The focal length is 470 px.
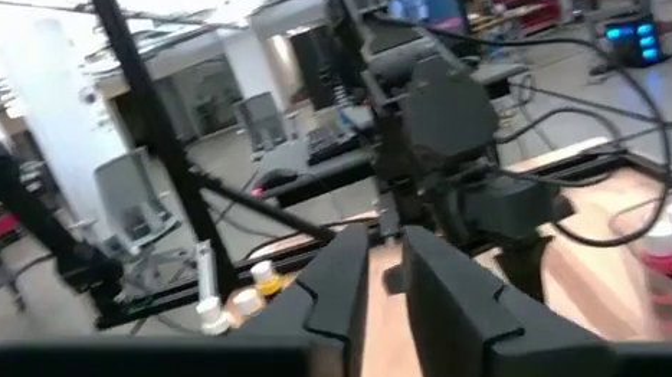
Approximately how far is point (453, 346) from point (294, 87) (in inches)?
206.37

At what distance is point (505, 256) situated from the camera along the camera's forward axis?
413mm

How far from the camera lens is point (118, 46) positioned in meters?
0.762

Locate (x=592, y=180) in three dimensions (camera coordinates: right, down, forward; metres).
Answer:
(0.433, -0.014, 0.785)

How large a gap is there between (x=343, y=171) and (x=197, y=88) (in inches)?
169.62

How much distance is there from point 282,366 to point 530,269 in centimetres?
40.6

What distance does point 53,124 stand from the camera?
139.30 inches

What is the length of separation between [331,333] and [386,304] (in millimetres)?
625

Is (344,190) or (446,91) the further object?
(344,190)

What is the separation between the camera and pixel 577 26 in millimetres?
5219

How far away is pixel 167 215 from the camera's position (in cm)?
356.2

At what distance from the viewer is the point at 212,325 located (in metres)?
0.621

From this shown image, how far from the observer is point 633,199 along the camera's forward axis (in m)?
0.684

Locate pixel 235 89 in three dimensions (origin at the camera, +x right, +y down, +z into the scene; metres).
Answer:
(-1.108, -1.087, 5.147)

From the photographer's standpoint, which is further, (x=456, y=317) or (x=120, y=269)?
(x=120, y=269)

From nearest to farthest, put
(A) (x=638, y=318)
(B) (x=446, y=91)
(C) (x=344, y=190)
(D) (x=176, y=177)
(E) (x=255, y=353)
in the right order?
(E) (x=255, y=353) → (B) (x=446, y=91) → (A) (x=638, y=318) → (D) (x=176, y=177) → (C) (x=344, y=190)

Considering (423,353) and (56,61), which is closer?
(423,353)

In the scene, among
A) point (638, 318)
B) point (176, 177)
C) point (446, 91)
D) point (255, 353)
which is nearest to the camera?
point (255, 353)

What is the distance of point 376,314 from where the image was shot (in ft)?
2.135

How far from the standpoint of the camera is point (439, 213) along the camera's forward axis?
407 millimetres

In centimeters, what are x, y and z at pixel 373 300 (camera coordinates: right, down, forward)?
(5.4, 16.0, 68.7)

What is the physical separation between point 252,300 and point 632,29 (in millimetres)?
5255

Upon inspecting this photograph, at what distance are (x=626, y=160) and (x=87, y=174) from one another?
12.402ft
